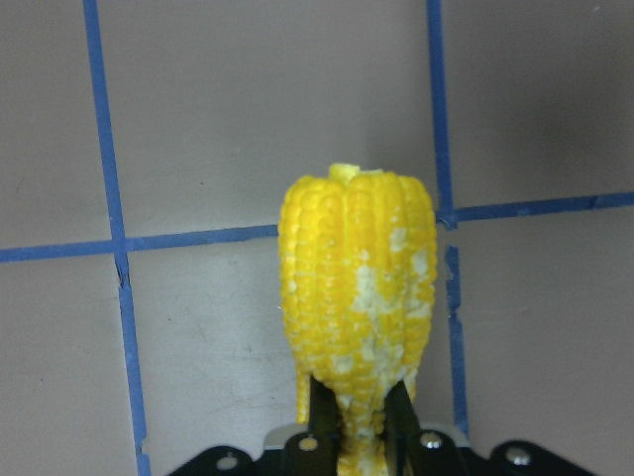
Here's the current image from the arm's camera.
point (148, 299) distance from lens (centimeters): 33.8
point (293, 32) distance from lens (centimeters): 32.1
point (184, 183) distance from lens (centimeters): 33.1
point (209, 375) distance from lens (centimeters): 34.1
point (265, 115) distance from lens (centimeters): 32.6
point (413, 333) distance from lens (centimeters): 14.0
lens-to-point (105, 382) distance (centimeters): 34.4
